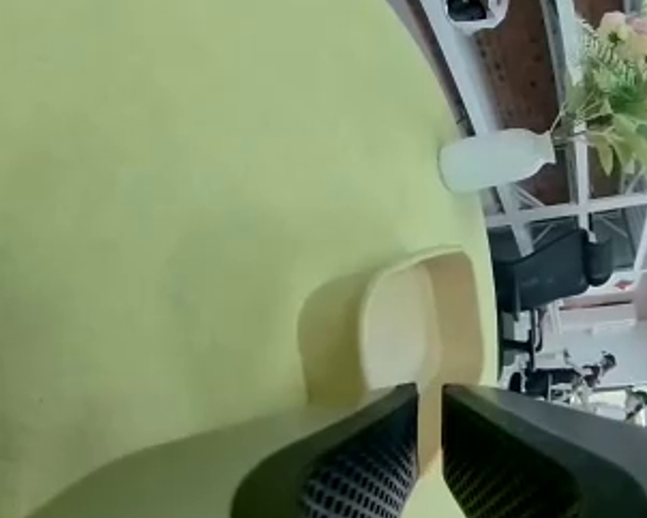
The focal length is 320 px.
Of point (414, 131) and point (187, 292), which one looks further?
point (414, 131)

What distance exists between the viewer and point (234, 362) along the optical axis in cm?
14.3

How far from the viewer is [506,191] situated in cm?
161.3

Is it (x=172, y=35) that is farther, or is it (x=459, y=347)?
(x=459, y=347)

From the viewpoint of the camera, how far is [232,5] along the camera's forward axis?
14.9 cm

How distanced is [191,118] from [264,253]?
6.8cm

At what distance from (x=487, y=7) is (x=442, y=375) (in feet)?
4.448

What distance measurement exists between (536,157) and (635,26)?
0.549 feet

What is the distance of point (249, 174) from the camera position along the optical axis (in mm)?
158

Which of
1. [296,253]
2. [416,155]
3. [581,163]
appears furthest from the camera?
[581,163]

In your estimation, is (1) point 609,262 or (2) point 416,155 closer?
(2) point 416,155

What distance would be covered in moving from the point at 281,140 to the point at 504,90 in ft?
7.037

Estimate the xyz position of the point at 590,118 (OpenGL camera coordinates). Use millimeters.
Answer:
(257, 143, -231)

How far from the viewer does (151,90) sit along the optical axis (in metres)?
0.122

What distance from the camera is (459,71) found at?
1.078m

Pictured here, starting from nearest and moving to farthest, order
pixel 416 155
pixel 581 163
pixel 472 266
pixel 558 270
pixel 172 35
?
pixel 172 35 < pixel 472 266 < pixel 416 155 < pixel 581 163 < pixel 558 270

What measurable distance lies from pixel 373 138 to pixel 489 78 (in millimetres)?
1908

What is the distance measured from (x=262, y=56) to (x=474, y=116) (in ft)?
4.541

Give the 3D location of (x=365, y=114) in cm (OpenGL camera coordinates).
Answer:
(2.8, 11.3, -24.1)

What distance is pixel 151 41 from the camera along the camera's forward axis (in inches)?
4.72

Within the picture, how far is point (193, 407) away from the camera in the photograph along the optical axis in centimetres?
12.6

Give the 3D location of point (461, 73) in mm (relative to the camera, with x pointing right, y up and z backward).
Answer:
(509, 745, -1085)

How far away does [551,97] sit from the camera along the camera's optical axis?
157.6cm
